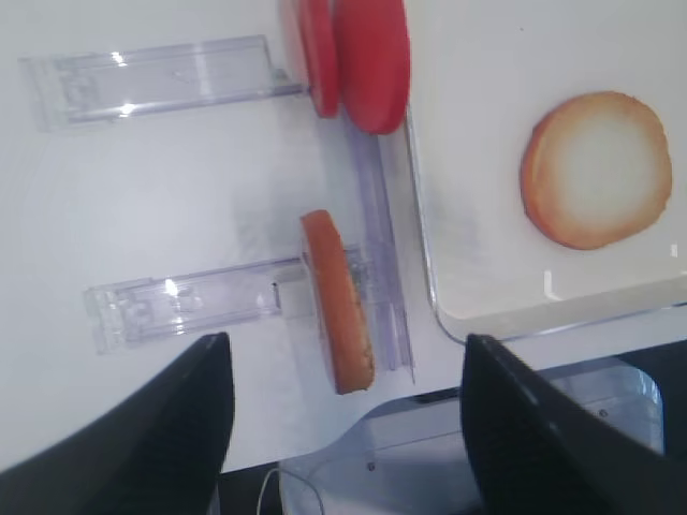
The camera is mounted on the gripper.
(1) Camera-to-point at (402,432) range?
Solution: 58.9 cm.
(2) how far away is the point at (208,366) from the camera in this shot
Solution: 9.9 cm.
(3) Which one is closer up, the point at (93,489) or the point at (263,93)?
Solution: The point at (93,489).
